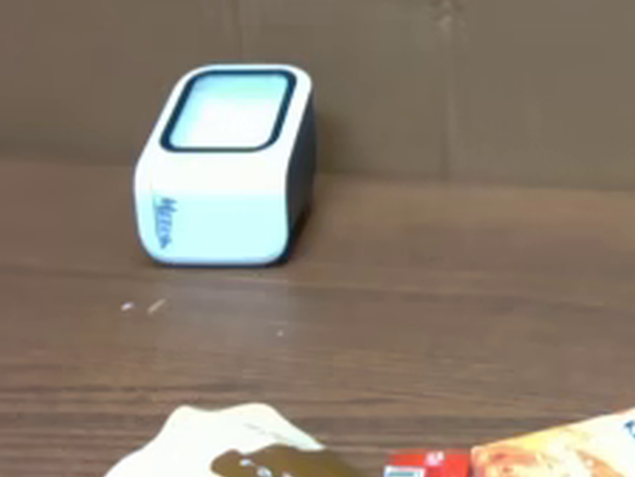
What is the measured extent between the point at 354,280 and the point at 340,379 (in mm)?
99

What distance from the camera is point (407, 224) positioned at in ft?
1.94

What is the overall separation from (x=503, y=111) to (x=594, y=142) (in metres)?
0.07

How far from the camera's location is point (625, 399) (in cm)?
40.0

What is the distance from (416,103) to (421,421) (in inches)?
11.35

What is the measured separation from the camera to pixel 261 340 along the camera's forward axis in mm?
486

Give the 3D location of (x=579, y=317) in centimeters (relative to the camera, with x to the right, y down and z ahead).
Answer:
(13.7, 4.2, 46.5)

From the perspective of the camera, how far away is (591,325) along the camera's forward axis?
1.504 ft

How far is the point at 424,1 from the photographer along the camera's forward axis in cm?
60.2

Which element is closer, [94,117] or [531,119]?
[531,119]

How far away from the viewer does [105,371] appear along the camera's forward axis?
480mm

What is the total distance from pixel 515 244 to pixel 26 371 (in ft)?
0.90

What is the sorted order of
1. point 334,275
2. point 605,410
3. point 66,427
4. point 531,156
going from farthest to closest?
point 531,156 → point 334,275 → point 66,427 → point 605,410

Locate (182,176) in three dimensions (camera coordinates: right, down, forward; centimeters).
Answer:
(-7.4, -3.6, 54.8)

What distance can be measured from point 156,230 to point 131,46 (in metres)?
0.20

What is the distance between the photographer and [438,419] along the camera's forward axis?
1.335 ft

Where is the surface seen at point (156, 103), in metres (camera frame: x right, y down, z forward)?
(-0.116, -0.102, 0.720)

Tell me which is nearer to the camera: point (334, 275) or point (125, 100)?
point (334, 275)

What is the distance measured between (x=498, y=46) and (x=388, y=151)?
11.5 cm

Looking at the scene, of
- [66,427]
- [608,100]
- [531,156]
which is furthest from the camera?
[531,156]

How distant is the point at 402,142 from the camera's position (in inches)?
25.74

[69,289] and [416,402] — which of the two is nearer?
[416,402]

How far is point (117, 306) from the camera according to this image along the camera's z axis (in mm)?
539
